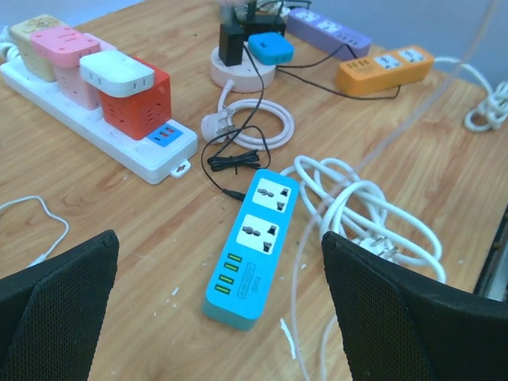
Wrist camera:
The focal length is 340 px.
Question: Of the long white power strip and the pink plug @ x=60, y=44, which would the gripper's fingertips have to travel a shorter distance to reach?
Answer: the long white power strip

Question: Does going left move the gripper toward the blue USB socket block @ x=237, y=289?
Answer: nope

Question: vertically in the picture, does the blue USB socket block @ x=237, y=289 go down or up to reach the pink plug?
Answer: up

